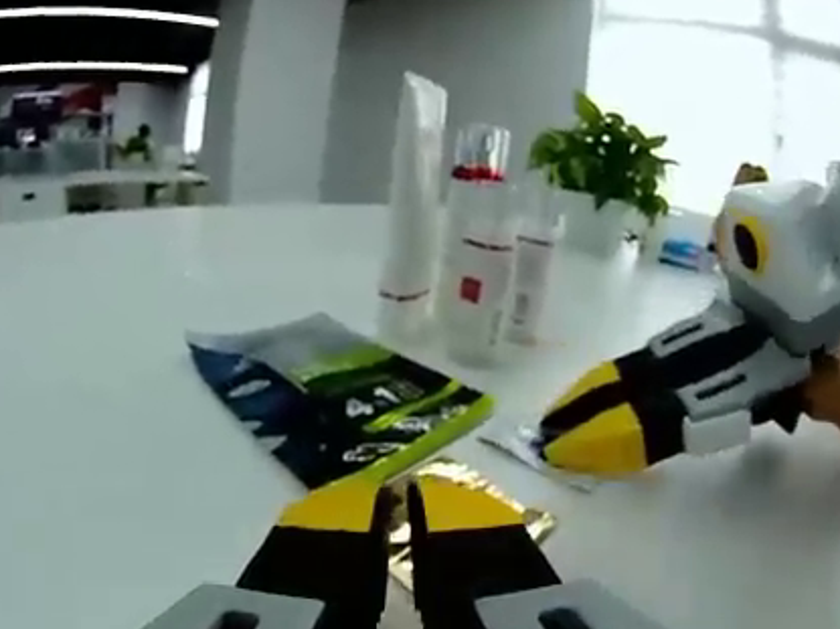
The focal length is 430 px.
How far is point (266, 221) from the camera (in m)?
0.769
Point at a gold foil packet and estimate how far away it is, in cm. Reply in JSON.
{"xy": [442, 468], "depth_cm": 17.8}
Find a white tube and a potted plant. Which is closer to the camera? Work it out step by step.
White tube: at (405, 286), depth ≈ 30.2 cm
Potted plant: at (608, 168), depth ≈ 85.9 cm
Depths: 30.2 < 85.9
Closer to the camera: white tube
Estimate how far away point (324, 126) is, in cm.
279.1
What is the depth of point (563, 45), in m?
2.175
